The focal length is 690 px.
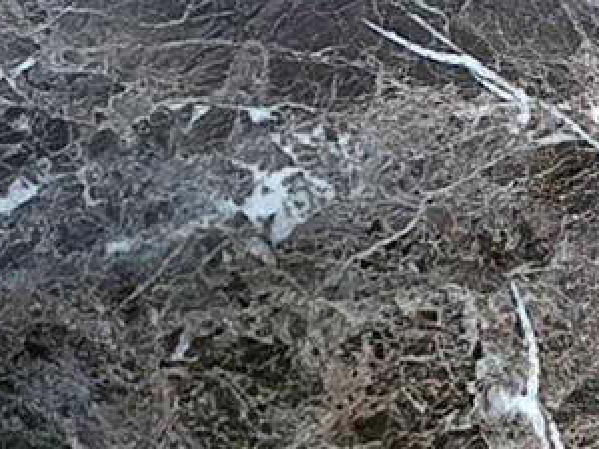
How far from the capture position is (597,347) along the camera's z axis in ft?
0.817

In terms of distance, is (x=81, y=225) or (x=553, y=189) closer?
(x=81, y=225)

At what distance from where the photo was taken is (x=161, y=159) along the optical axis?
0.241 meters

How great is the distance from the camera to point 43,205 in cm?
22.5

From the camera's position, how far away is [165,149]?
0.243m

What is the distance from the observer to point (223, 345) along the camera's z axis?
22.0 cm

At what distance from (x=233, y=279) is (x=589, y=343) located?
0.458 feet

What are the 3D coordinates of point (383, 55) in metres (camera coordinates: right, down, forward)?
(0.036, -0.070, 0.280)

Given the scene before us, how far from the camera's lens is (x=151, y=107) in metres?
0.248

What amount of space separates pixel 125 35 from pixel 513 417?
8.09 inches

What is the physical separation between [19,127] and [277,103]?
0.098 metres

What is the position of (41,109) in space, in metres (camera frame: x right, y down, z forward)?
(-0.095, -0.043, 0.238)

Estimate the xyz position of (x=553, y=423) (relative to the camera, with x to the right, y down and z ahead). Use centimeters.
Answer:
(9.4, 7.2, 23.4)

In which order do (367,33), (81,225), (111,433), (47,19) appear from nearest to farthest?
1. (111,433)
2. (81,225)
3. (47,19)
4. (367,33)

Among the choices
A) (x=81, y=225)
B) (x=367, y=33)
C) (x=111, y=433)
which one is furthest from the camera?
(x=367, y=33)

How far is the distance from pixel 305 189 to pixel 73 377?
0.104m

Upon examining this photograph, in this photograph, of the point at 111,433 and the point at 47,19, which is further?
the point at 47,19

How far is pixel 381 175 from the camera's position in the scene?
0.257 metres

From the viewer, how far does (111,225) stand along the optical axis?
0.228m

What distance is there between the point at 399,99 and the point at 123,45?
4.40 inches

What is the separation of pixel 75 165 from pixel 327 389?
0.382 ft

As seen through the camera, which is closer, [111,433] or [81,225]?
[111,433]

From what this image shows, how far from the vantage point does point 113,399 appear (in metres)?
0.206
